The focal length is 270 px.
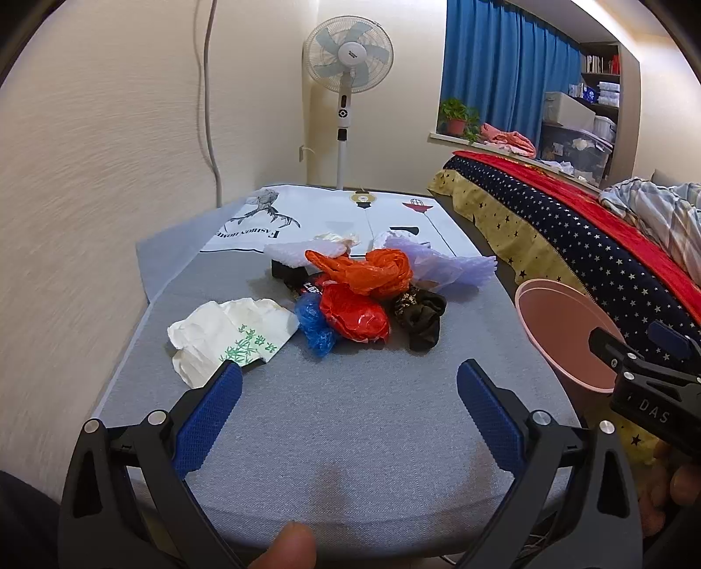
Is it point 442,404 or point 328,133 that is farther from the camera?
point 328,133

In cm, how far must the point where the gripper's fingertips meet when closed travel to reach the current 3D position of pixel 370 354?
12.8

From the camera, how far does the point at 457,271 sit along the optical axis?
0.959ft

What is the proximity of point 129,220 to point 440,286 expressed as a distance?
366 mm

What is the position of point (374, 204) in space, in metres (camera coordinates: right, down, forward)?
(0.056, -0.186, 0.599)

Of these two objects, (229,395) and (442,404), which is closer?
(229,395)

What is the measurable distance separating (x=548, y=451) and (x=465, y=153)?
1.233m

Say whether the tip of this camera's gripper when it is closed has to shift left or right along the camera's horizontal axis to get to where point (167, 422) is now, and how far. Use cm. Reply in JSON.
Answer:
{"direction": "left", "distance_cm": 5.3}

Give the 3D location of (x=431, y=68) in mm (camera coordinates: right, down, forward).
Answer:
(486, -1303, 1169)

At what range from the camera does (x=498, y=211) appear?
27.89 inches

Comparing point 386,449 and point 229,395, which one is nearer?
point 229,395

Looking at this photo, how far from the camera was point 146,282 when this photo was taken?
25.6 cm

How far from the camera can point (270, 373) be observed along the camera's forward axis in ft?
0.740

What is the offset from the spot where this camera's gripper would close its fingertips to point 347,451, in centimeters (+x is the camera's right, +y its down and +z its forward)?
(-0.2, 8.7, 4.1)

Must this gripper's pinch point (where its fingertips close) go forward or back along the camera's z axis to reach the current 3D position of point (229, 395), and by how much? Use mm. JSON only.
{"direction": "back", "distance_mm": 41}

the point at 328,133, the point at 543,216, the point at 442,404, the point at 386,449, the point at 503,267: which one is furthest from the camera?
the point at 328,133

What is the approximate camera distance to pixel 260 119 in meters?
0.590

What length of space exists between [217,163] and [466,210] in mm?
831

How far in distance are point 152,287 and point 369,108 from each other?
4.994 feet

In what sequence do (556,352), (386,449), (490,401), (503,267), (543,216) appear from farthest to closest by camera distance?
(503,267), (543,216), (556,352), (386,449), (490,401)

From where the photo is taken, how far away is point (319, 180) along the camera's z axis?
159.2cm

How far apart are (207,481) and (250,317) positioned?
0.545 feet

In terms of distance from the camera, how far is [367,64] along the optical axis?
97.0cm

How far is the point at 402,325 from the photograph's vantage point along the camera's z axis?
260mm

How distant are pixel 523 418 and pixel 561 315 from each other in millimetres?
480

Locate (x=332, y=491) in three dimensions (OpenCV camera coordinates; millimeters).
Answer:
(-12, 140, 144)

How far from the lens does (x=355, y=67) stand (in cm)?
97.5
